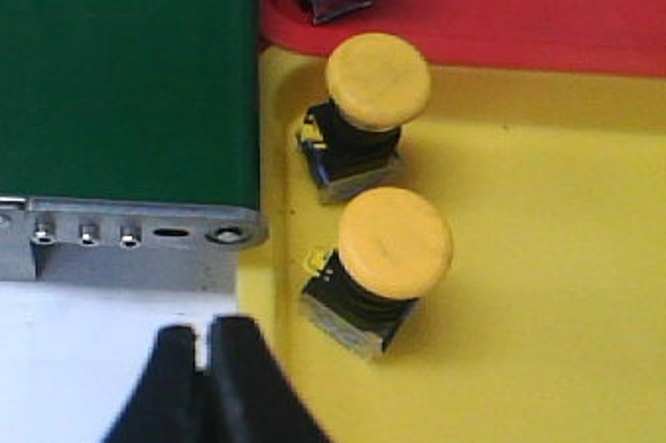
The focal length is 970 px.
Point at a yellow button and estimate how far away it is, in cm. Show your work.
Position in the image: (393, 235)
Opposite edges: (337, 243), (452, 243)
Apparent size = 452 - 337 = 115 px
True size ≈ 3.6 cm
Distance = focal length * true size / apparent size = 970 * 3.6 / 115 = 30.4 cm
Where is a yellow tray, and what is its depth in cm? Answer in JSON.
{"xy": [598, 416], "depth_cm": 36.3}
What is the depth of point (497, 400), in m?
0.363
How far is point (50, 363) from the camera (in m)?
0.362
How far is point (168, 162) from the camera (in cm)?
32.6
